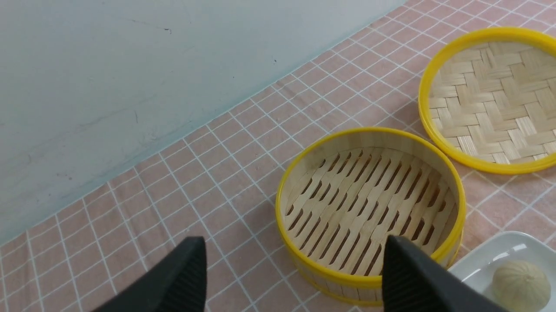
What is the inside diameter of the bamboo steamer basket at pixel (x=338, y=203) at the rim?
approx. 8 in
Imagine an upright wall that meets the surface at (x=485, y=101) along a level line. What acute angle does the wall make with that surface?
approx. 68°
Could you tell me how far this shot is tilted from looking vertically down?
approx. 43°
